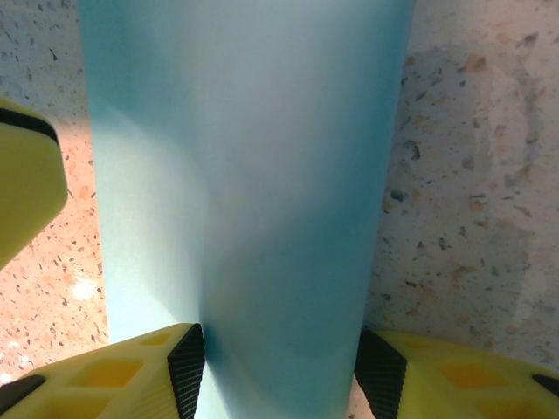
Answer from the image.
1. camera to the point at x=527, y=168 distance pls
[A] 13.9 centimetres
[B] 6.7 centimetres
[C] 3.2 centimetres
[B] 6.7 centimetres
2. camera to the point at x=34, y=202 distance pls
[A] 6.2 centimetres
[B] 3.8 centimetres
[A] 6.2 centimetres
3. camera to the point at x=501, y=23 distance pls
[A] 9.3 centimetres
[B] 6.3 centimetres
[B] 6.3 centimetres
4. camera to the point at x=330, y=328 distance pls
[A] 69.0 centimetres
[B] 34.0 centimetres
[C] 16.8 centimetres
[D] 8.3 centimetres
[D] 8.3 centimetres
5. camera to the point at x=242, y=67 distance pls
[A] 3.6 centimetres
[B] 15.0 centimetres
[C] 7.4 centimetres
[C] 7.4 centimetres
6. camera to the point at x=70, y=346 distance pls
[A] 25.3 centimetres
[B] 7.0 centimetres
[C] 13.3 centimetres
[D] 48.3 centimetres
[C] 13.3 centimetres
